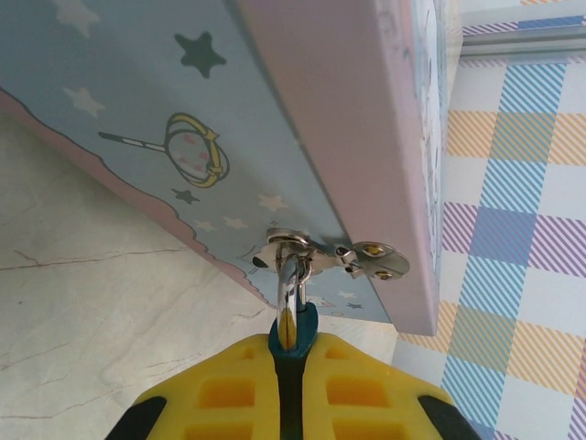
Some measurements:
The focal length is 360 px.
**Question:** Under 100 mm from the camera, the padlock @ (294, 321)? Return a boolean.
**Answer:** true

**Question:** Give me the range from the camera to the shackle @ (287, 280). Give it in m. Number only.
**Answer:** 0.083

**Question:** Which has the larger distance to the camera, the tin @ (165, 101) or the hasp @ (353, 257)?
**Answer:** hasp

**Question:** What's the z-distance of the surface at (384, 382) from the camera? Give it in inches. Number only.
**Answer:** 2.7

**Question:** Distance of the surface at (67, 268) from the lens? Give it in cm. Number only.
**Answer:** 11.0

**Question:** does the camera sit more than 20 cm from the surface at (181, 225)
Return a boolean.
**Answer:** false

